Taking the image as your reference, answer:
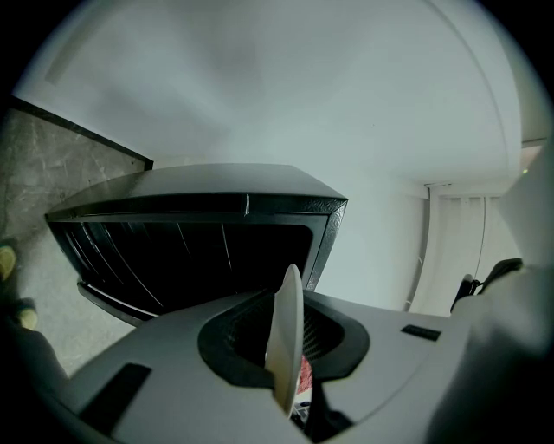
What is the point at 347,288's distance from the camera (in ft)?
3.256

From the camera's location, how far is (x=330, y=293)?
977mm

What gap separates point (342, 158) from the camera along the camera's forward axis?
75.7 centimetres

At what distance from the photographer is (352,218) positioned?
93.0cm

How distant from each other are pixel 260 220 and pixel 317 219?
6.1cm

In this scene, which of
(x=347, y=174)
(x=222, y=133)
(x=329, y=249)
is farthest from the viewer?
(x=347, y=174)

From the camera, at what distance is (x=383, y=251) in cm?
100.0

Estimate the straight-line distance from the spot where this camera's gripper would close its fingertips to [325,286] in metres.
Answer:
1.046

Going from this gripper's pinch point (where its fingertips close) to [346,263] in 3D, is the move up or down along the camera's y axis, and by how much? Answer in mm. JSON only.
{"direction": "down", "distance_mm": 270}

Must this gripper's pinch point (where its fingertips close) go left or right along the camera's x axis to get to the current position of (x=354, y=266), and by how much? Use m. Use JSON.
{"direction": "right", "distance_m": 0.634}

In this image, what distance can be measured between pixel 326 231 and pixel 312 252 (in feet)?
0.112

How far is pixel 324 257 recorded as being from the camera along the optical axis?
0.170 m

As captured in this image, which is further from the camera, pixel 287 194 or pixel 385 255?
pixel 385 255

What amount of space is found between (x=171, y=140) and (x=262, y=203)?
2.739 feet

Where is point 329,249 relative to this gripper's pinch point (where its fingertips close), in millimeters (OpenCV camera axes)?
(59, -19, 53)

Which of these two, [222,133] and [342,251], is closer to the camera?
[222,133]

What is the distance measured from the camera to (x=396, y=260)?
103.6 centimetres

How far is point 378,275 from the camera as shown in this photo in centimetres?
102.1

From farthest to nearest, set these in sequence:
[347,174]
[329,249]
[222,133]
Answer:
[347,174]
[222,133]
[329,249]

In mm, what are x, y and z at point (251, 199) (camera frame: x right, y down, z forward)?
(-25, -22, 121)

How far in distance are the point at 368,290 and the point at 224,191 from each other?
1450mm

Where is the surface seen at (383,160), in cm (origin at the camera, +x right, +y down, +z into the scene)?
(72.5, -43.2, 71.0)

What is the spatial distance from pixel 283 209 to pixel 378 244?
49.28 inches

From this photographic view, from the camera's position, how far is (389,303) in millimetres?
1100

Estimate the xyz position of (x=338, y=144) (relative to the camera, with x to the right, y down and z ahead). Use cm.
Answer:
(33.4, -44.0, 62.7)

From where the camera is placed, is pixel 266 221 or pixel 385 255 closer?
pixel 266 221

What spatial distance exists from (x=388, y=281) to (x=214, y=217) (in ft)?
5.341
